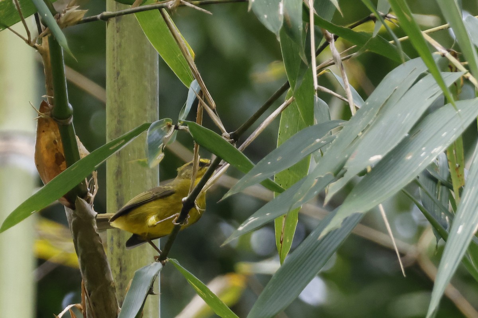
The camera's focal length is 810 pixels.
The actual length of the curled dry leaf at pixel <51, 148> is close to 8cm.
From the viewpoint of this photo, the thin stem at pixel <187, 208> is 61cm away.
The estimated length of the green bamboo leaf at pixel <335, 150> is 18cm.
